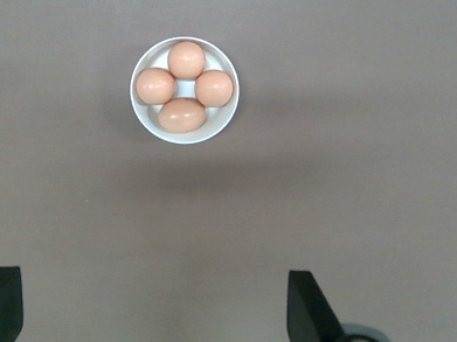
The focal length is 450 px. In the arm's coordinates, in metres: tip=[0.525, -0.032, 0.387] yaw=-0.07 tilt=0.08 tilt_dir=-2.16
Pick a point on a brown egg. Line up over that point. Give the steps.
Brown egg: pixel (181, 116)
Where the gripper would land: (188, 110)
Error right in the image ≈ -0.008 m
Error up in the image ≈ -0.007 m
Image right, in the arm's axes = (cos(yaw), sin(yaw)) = (cos(-0.07), sin(-0.07)) = (0.998, -0.070)
Image up, in the arm's axes = (-sin(yaw), cos(yaw)) = (0.070, 0.998)
Move = error right · image right + error up · image up = -0.008 · (0.998, -0.070) + (-0.007) · (0.070, 0.998) = (-0.008, -0.006) m
New position = tip + move = (0.525, -0.032) + (-0.008, -0.006) = (0.517, -0.038) m
Distance to move = √((-0.008)² + (-0.006)²) = 0.010 m
Lined up before moving (within 0.02 m)? 0.010 < 0.02, so yes
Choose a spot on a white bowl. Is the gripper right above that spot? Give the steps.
White bowl: pixel (156, 57)
Where the gripper would land: (188, 110)
Error right in the image ≈ -0.038 m
Error up in the image ≈ 0.057 m
Image right, in the arm's axes = (cos(yaw), sin(yaw)) = (cos(-0.07), sin(-0.07)) = (0.998, -0.070)
Image up, in the arm's axes = (-sin(yaw), cos(yaw)) = (0.070, 0.998)
Move = error right · image right + error up · image up = -0.038 · (0.998, -0.070) + 0.057 · (0.070, 0.998) = (-0.034, 0.060) m
New position = tip + move = (0.525, -0.032) + (-0.034, 0.060) = (0.491, 0.028) m
Distance to move = √((-0.034)² + 0.060²) = 0.069 m
Lined up (within 0.02 m)? 0.069 ≥ 0.02, so no
